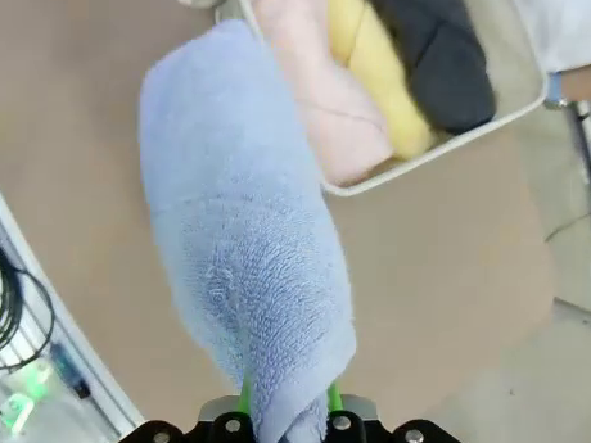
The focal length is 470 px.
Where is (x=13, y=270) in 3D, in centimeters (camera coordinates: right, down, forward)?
(-39.0, 6.5, 56.2)

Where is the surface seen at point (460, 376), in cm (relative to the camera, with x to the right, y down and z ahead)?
(24.0, 22.4, 62.3)

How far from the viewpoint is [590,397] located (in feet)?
6.99

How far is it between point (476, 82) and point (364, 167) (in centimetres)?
13.6

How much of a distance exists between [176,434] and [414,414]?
59.1cm

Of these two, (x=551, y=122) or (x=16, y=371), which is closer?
(x=16, y=371)

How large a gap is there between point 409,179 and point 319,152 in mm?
176

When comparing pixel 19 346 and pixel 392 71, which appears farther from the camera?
pixel 19 346

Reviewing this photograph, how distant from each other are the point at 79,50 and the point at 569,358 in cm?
240.9

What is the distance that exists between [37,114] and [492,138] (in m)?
0.55

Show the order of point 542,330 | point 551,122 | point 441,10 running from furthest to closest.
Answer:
point 542,330, point 551,122, point 441,10

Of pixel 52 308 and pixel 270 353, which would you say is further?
pixel 52 308

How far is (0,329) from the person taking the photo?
56.4 centimetres

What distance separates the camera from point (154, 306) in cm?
48.8

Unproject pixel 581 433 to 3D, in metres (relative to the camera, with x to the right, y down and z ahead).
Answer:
(1.685, 1.234, 2.180)

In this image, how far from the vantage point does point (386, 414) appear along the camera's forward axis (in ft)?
1.95

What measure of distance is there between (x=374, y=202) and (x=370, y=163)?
0.13 meters

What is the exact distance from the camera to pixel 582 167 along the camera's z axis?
1810 millimetres

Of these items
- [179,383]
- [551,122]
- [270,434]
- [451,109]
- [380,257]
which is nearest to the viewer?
[270,434]

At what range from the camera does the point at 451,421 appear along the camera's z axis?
181.0 cm

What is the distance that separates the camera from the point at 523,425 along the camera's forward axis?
1.97 m

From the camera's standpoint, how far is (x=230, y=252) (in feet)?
0.41

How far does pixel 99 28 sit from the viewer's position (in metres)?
0.43
